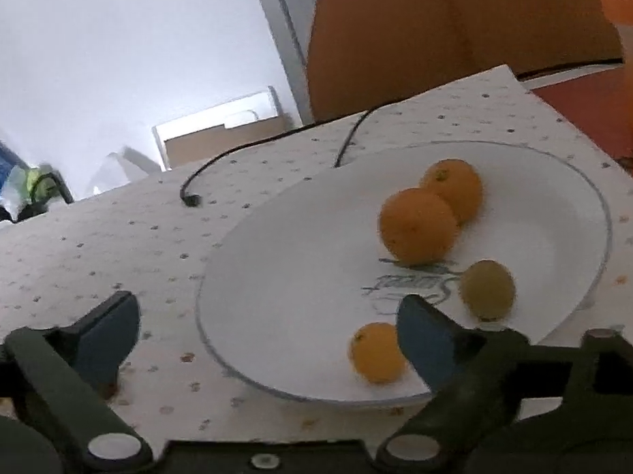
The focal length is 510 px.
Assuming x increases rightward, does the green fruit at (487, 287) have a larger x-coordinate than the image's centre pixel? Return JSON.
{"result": "yes"}
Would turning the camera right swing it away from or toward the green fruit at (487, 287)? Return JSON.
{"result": "toward"}
